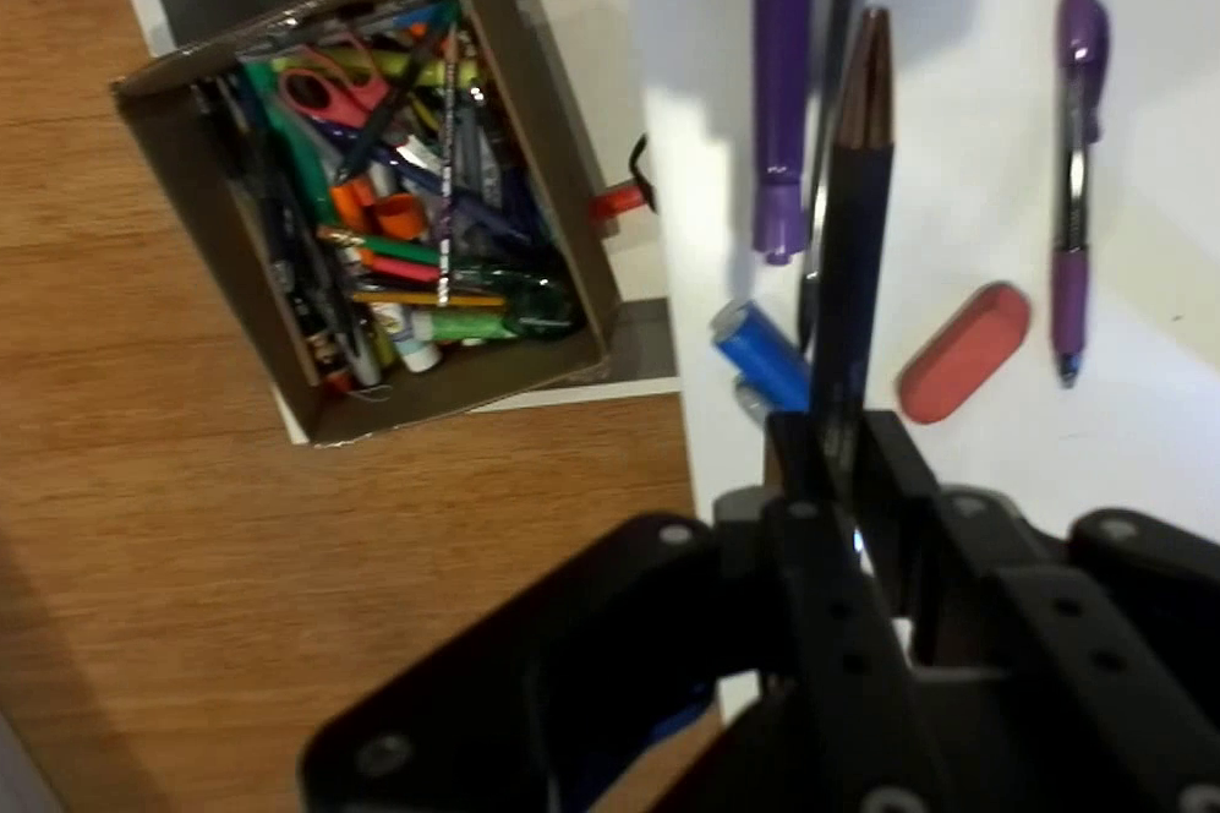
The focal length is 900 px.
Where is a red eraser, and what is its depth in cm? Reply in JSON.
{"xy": [979, 337], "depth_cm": 31.7}
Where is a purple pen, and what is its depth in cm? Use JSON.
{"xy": [783, 178], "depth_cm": 28.6}
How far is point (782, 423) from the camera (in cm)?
16.2
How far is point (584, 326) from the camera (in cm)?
56.6
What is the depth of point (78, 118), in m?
1.006
